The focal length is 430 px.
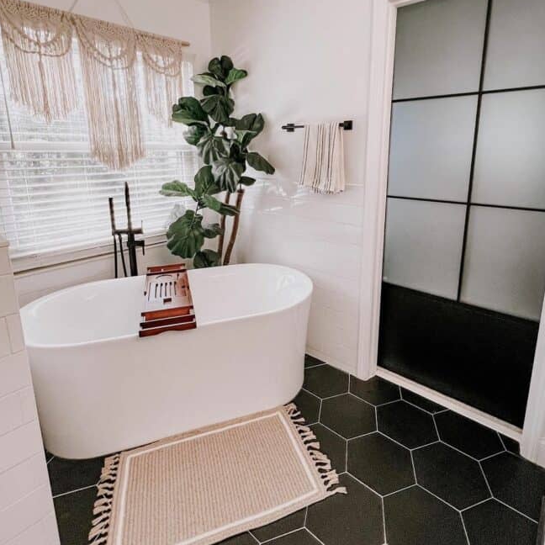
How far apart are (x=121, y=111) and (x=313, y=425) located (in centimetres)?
239

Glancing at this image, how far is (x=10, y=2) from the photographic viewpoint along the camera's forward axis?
2446mm

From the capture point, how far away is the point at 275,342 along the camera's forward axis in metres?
2.40

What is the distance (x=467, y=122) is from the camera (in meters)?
2.20

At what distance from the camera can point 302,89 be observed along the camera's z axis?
2821 mm

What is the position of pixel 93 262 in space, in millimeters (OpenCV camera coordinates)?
(-1242, -64, 3057)

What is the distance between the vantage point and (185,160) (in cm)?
356

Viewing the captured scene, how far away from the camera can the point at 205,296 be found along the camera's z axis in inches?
120

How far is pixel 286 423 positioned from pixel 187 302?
86 cm

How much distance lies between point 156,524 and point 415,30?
270cm

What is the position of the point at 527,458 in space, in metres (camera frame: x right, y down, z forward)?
(1.26, 0.92, 2.04)

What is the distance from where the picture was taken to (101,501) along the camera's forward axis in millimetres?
1859

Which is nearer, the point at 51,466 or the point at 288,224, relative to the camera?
the point at 51,466

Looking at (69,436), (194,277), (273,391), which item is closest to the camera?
(69,436)

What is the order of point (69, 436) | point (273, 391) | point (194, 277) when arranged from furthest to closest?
point (194, 277) → point (273, 391) → point (69, 436)

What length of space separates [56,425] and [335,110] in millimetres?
2295

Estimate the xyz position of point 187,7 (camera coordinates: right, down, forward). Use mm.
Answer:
(-620, -1930, 3255)

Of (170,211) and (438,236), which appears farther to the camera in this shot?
(170,211)

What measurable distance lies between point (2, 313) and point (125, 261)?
1.97 m

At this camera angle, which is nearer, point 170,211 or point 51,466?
point 51,466

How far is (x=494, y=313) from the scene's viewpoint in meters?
2.24

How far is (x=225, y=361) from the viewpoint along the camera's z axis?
228cm

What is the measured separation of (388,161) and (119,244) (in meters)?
1.94
